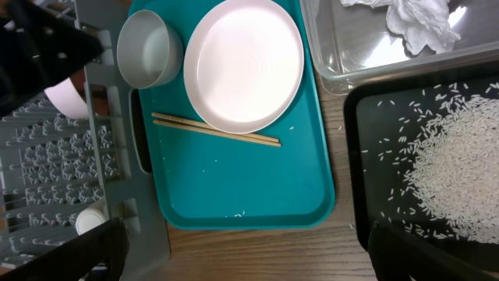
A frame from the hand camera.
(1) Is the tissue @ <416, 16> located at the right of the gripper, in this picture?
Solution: yes
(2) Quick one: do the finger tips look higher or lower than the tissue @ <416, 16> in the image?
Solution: lower
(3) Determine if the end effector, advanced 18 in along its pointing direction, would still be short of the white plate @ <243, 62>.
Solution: no
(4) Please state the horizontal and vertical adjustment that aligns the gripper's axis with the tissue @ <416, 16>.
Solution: right 152 mm / up 78 mm
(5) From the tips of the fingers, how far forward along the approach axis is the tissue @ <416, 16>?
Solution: 182 mm
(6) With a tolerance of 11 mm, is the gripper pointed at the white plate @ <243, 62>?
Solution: no
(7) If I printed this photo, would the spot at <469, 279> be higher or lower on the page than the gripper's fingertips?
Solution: lower
